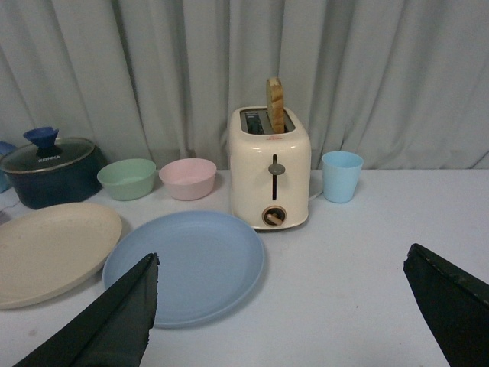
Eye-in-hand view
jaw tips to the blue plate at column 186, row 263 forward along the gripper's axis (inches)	10.3
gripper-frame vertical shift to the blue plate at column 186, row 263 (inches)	down: 10.1
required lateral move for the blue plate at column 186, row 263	left
